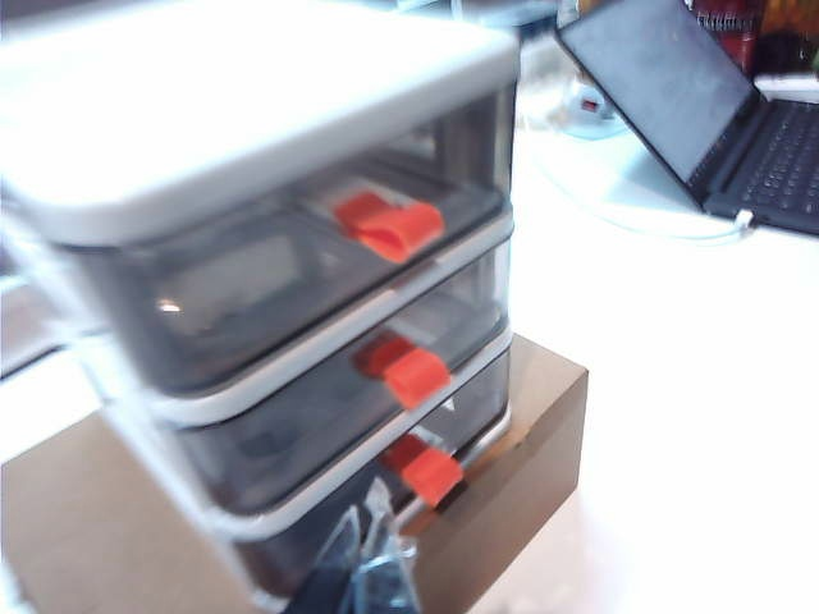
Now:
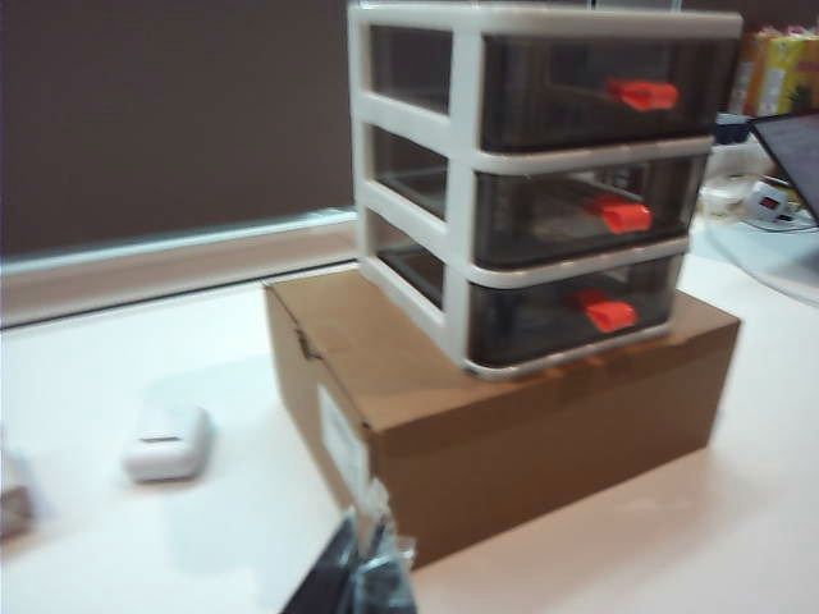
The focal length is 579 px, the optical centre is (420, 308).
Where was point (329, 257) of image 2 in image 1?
hidden
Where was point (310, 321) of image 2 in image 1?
[34, 559]
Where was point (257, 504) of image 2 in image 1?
out of view
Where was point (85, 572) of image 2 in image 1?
out of view
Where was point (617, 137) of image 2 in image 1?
[375, 282]
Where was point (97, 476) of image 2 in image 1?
out of view
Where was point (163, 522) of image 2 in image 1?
out of view
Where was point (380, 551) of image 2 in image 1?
on the gripper
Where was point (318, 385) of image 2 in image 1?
out of view
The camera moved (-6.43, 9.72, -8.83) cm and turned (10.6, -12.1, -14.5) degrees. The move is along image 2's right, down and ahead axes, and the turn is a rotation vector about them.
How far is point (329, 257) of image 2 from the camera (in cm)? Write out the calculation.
Same point in image 1: hidden, so can't triangulate
Estimated depth ≈ 64.3 cm
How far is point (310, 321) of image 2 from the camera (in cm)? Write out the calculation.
Same point in image 1: (34, 559)
Lens distortion: small
Corrected for the turn = (34, 559) rotated by (-10.6, 12.1, 14.5) degrees = (109, 567)
Disparity in y = 567 - 321 = 246 px
Pixels from centre = 567 - 308 = 259 px
Depth = (focal length × move down - pixels from centre × move ahead) / disparity = (579 × 9.72 - 259 × (-8.83)) / 246 = (5627.88 - (-2286.97)) / 246 = 7914.85 / 246 = 32.2 cm
